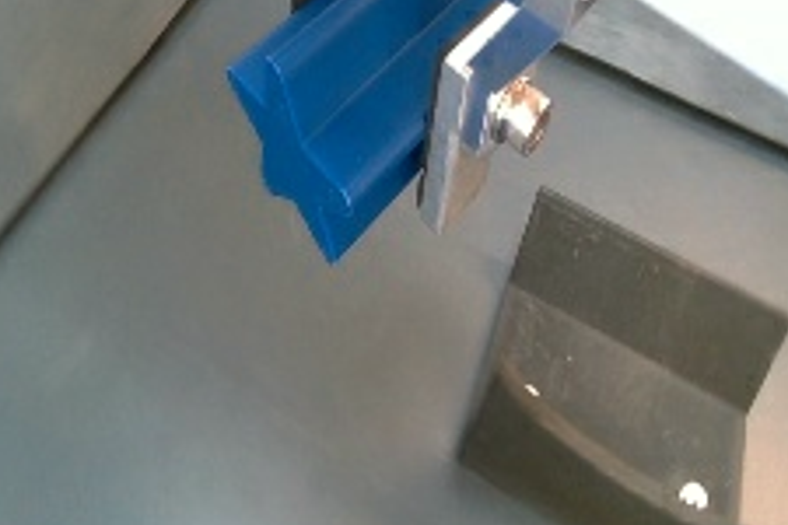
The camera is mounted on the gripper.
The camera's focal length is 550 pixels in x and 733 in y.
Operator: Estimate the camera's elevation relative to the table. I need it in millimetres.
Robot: about 253 mm
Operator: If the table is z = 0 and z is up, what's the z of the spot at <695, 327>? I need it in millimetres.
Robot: about 23 mm
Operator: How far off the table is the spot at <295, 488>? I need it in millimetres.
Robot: about 0 mm
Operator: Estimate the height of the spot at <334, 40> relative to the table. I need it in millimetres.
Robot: about 165 mm
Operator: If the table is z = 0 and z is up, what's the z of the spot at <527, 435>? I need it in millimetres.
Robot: about 50 mm
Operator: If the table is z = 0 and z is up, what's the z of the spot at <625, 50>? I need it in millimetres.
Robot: about 16 mm
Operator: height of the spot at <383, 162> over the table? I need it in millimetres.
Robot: about 157 mm
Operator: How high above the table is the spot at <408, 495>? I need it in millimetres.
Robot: about 0 mm
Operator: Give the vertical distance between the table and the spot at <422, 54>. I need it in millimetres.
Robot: about 154 mm
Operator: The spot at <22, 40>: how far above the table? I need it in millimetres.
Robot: about 44 mm
